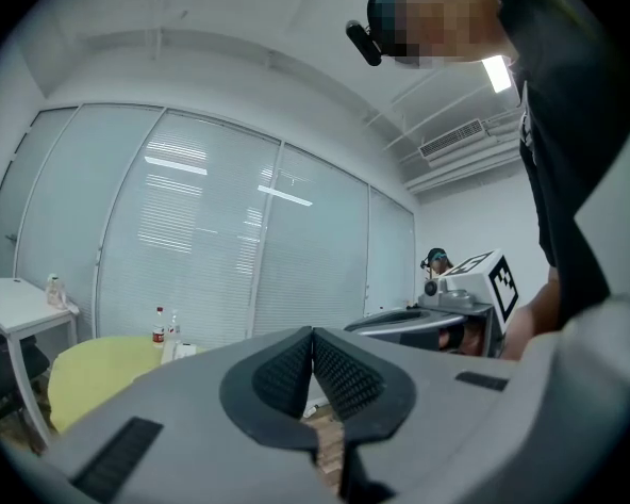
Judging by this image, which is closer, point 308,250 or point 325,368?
point 325,368

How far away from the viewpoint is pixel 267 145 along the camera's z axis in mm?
1260

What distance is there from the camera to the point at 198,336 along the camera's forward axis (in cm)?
86.3

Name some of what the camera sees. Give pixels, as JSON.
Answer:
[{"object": "table", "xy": [92, 374]}]

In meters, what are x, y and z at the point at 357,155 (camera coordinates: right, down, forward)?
(0.542, -1.236, 1.831)

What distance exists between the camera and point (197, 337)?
2.814ft

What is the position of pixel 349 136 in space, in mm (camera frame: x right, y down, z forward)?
(463, -1513, 1821)

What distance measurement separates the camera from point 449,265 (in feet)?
4.845

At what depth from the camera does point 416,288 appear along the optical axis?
211.2cm

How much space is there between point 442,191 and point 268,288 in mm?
2946

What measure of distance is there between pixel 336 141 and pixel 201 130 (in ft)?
4.724

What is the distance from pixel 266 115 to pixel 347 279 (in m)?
1.817

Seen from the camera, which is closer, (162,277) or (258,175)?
(162,277)

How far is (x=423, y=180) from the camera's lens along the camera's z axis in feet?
6.764

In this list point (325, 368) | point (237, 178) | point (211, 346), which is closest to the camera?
point (325, 368)

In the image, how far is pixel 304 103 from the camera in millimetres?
1527

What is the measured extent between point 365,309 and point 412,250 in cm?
126.5

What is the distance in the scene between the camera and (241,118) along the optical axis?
1.136m
